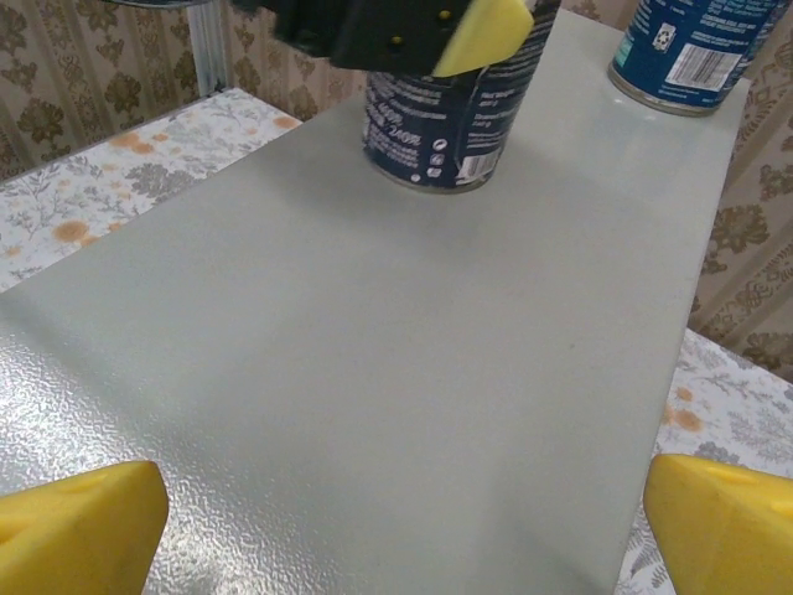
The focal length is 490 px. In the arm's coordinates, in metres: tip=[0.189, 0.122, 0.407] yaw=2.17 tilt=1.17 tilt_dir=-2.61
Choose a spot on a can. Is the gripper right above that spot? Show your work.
Can: pixel (684, 52)
Spot straight below the gripper: (378, 548)
Gap right in the image ≈ 0.188 m
Gap up in the image ≈ 0.282 m
Image right, in the arm's axes = (cos(yaw), sin(yaw)) = (cos(2.17), sin(2.17)) = (-0.564, 0.826)
Image up, in the arm's axes = (-sin(yaw), cos(yaw)) = (-0.826, -0.564)
Move = gap right × image right + gap up × image up = 0.188 × (-0.564, 0.826) + 0.282 × (-0.826, -0.564) = (-0.339, -0.004) m
Goal = tip + move = (0.189, 0.122) + (-0.339, -0.004) = (-0.150, 0.118) m
Length of the move = √((-0.339)² + (-0.004)²) = 0.339 m
Lined up (within 0.02 m)? 0.339 ≥ 0.02, so no
